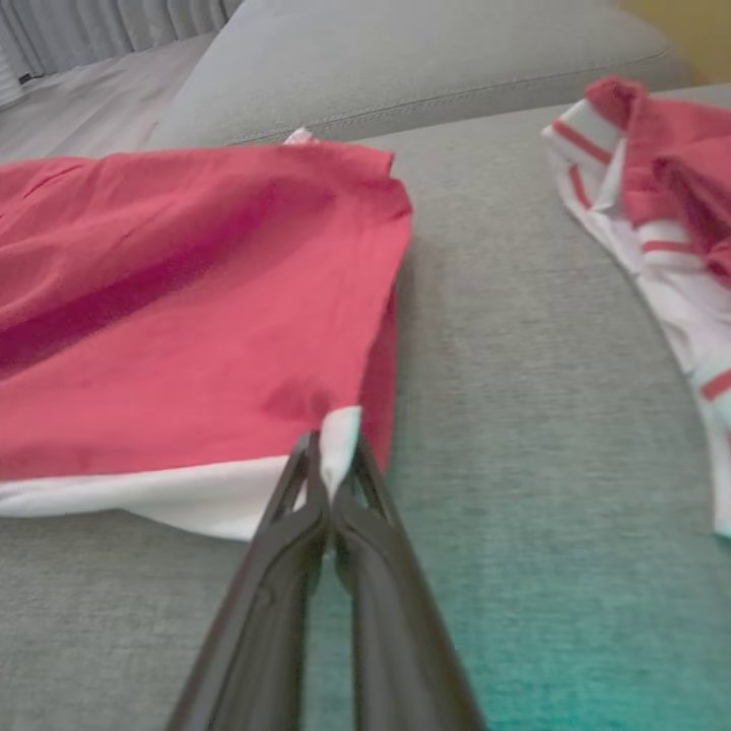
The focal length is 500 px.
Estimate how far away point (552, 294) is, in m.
0.152
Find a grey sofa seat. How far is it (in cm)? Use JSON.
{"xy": [358, 69], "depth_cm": 48.0}
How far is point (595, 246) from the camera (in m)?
0.164
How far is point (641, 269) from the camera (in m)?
0.145
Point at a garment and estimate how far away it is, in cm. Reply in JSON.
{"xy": [43, 336], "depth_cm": 16.2}
